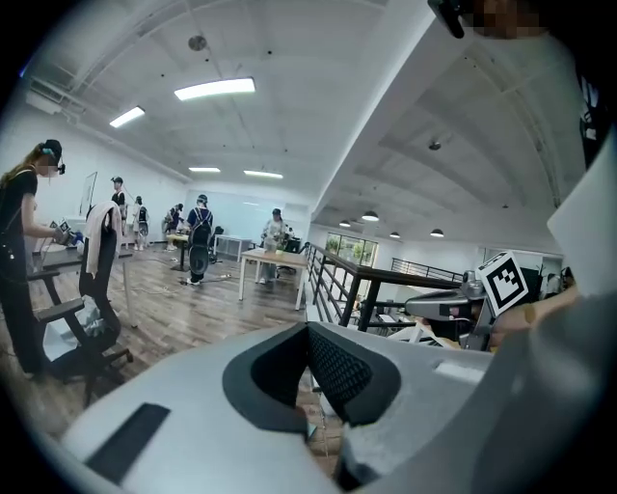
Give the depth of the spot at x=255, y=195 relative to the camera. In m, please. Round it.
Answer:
5.3
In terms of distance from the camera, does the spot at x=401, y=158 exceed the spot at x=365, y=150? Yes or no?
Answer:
yes
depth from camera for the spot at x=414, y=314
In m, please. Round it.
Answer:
0.2
